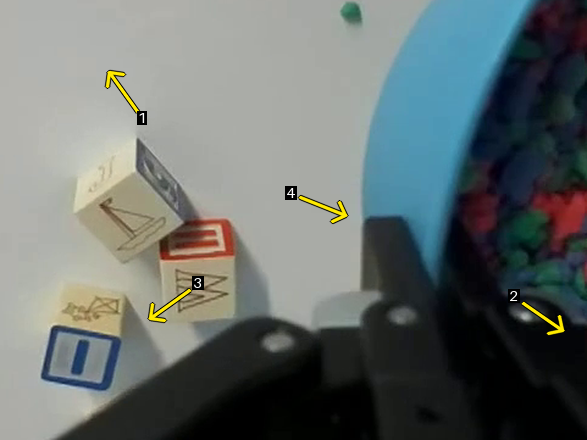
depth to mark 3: 0.401 m
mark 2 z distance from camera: 0.126 m
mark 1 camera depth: 0.341 m
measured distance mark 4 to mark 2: 0.261 m
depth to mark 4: 0.387 m
